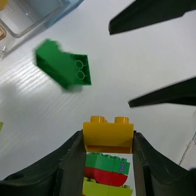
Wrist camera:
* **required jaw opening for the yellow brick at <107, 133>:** 3.2 cm
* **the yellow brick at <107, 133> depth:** 13.4 cm
